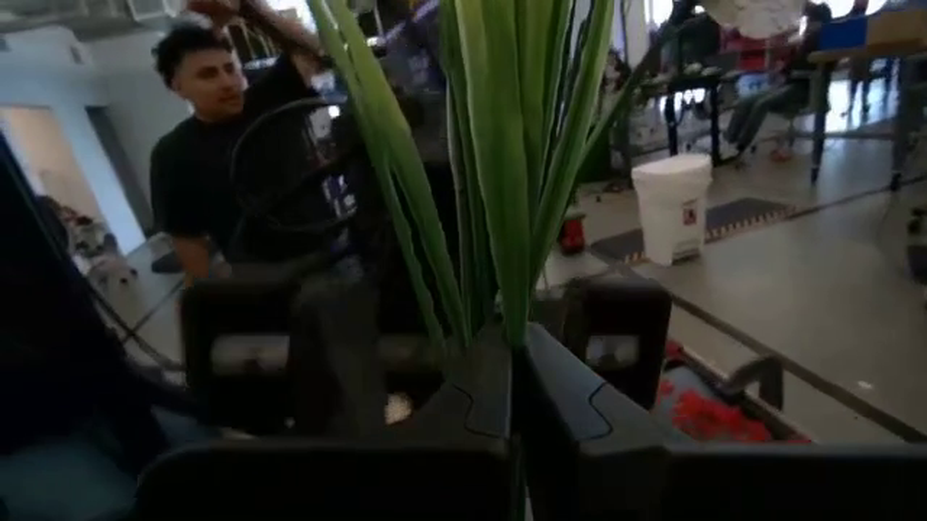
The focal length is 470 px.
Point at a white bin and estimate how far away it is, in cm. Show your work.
Position in the image: (674, 178)
Edges: (669, 158), (686, 256)
Apparent size = sqrt((686 - 669)**2 + (256 - 158)**2) = 99 px
Real size ~ 63.9 cm
Distance = focal length * real size / apparent size = 470 * 63.9 / 99 = 303.4 cm
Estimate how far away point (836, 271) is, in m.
2.561
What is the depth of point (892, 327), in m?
2.043
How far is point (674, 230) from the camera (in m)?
2.937
